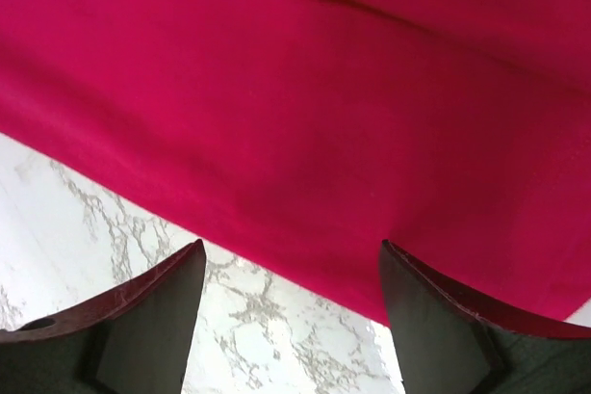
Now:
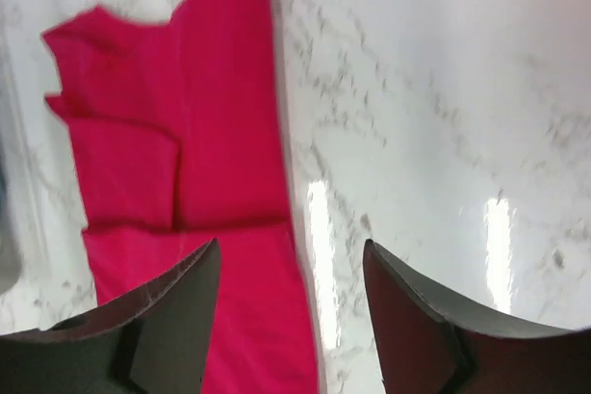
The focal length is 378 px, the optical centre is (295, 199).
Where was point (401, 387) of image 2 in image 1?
on the gripper
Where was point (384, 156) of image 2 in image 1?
out of view
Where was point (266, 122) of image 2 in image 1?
out of view
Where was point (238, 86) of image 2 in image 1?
out of view
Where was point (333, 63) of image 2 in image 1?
out of view
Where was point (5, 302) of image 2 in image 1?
out of view
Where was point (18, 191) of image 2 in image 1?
out of view
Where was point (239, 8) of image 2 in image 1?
out of view
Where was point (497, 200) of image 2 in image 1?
out of view
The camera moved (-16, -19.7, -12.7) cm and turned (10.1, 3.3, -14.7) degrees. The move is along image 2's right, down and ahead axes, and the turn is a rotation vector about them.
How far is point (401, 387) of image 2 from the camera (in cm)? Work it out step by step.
In image 1: it moves with the camera, so can't triangulate
Depth ≈ 10.1 cm
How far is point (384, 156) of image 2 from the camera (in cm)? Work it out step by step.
In image 1: out of view, so can't triangulate
Depth ≈ 27.6 cm
